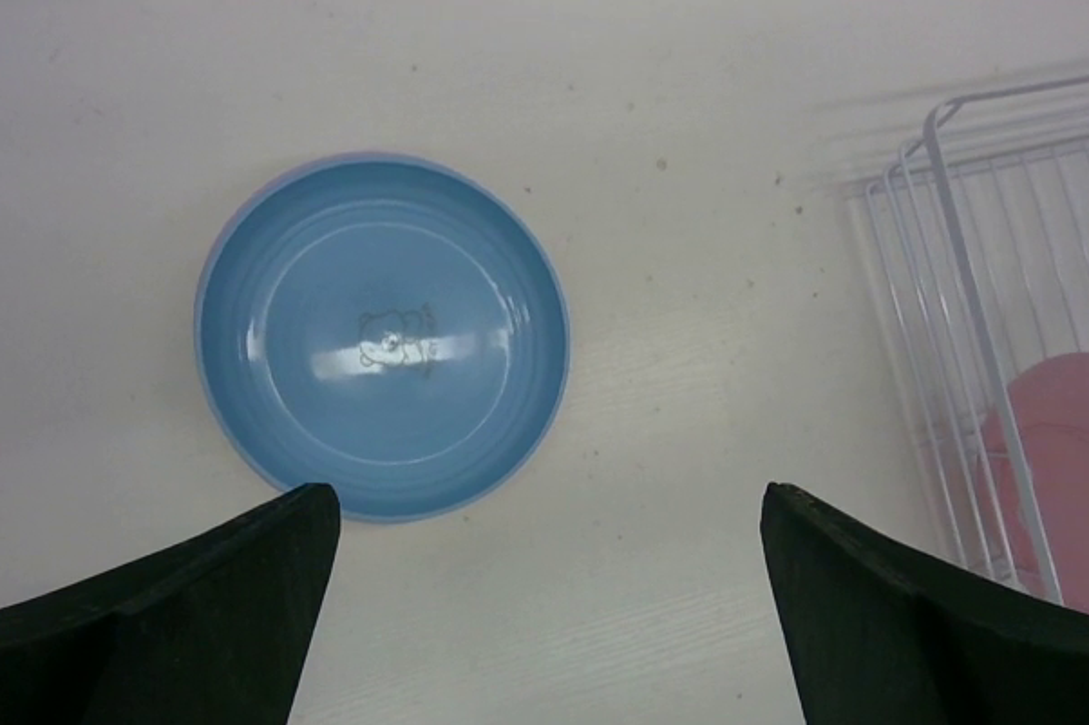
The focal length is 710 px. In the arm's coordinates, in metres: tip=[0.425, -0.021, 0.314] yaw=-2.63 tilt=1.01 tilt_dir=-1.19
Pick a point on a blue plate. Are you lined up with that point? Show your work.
Blue plate: at (382, 333)
Going straight down, the gripper lands at: (470, 499)
Error right in the image: about -0.053 m
Error up in the image: about 0.098 m
Image right, in the arm's axes = (cos(yaw), sin(yaw)) = (cos(-2.63), sin(-2.63)) = (-0.872, -0.490)
Image up, in the arm's axes = (-sin(yaw), cos(yaw)) = (0.490, -0.872)
Move = error right * image right + error up * image up = -0.053 * (-0.872, -0.490) + 0.098 * (0.490, -0.872) = (0.094, -0.059) m
Goal = tip + move = (0.425, -0.021) + (0.094, -0.059) = (0.519, -0.080) m
Length of the move = sqrt(0.094^2 + (-0.059)^2) = 0.111 m
Lined up (within 0.02 m)? 0.111 >= 0.02, so no
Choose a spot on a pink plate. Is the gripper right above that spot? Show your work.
Pink plate: at (1088, 483)
Going straight down, the gripper lands at: (470, 499)
Error right in the image: about 0.345 m
Error up in the image: about 0.007 m
Image right, in the arm's axes = (cos(yaw), sin(yaw)) = (cos(-2.63), sin(-2.63)) = (-0.872, -0.490)
Image up, in the arm's axes = (-sin(yaw), cos(yaw)) = (0.490, -0.872)
Move = error right * image right + error up * image up = 0.345 * (-0.872, -0.490) + 0.007 * (0.490, -0.872) = (-0.297, -0.175) m
Goal = tip + move = (0.425, -0.021) + (-0.297, -0.175) = (0.128, -0.196) m
Length of the move = sqrt((-0.297)^2 + (-0.175)^2) = 0.345 m
Lined up (within 0.02 m)? 0.345 >= 0.02, so no
